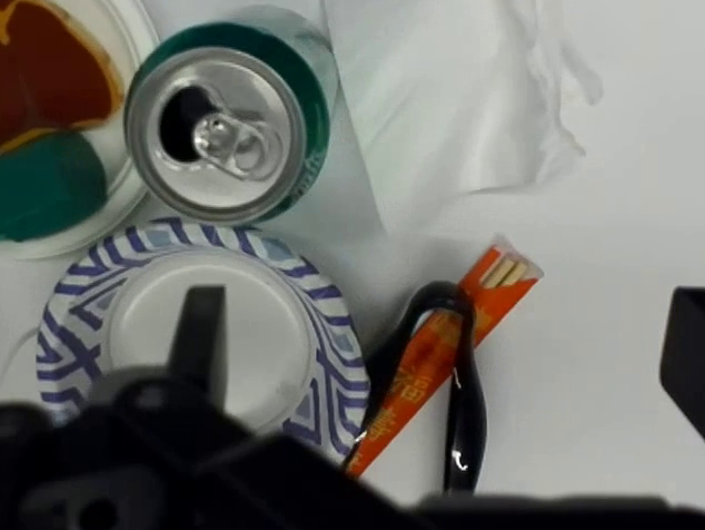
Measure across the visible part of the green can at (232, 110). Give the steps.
Actual span ≈ 6.1 cm
Edge pixels: (204, 25), (269, 217)
Apparent span = √((269 - 204)² + (217 - 25)²) = 203 px
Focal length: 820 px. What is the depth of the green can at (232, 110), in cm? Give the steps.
Distance from the camera = focal length × actual span / apparent span = 820 × 6.1 / 203 = 24.6 cm
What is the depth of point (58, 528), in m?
0.109
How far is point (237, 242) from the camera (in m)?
0.344
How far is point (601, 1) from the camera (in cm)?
34.1
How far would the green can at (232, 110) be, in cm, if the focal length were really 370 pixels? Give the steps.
Distance from the camera = focal length × actual span / apparent span = 370 × 6.1 / 203 = 11.1 cm
